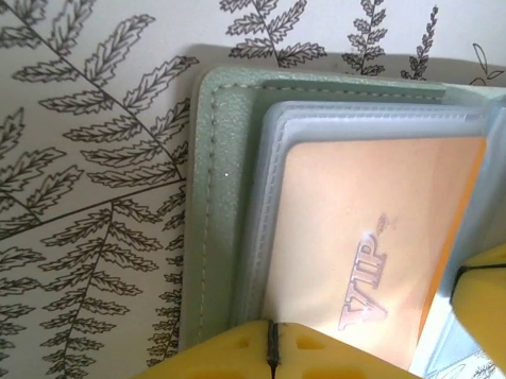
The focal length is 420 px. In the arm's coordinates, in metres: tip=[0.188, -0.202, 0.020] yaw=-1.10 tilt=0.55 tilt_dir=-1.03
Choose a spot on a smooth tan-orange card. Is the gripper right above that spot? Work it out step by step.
Smooth tan-orange card: at (372, 209)
Where the gripper would land: (250, 317)
Offset right in the image ≈ 0.027 m
Offset up in the image ≈ 0.027 m
Image right, in the arm's axes = (cos(yaw), sin(yaw)) = (cos(-1.10), sin(-1.10)) = (0.454, -0.891)
Image up, in the arm's axes = (-sin(yaw), cos(yaw)) = (0.891, 0.454)
Move = offset right × image right + offset up × image up = 0.027 × (0.454, -0.891) + 0.027 × (0.891, 0.454) = (0.036, -0.012) m
New position = tip + move = (0.188, -0.202) + (0.036, -0.012) = (0.224, -0.214) m
Distance to move = √(0.036² + (-0.012)²) = 0.038 m
Lined up (within 0.02 m)? 0.038 ≥ 0.02, so no
